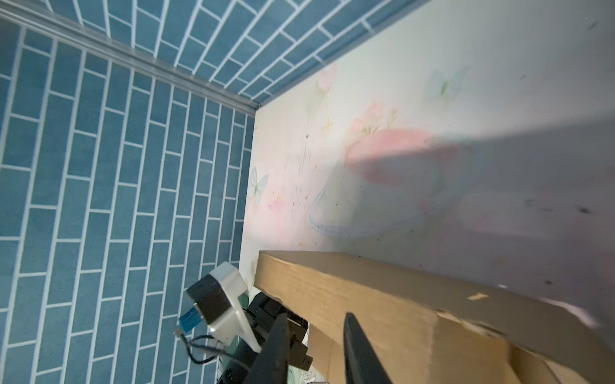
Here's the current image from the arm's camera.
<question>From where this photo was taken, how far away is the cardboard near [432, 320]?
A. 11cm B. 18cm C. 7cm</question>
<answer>A.</answer>
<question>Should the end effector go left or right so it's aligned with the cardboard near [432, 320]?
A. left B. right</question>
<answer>B.</answer>
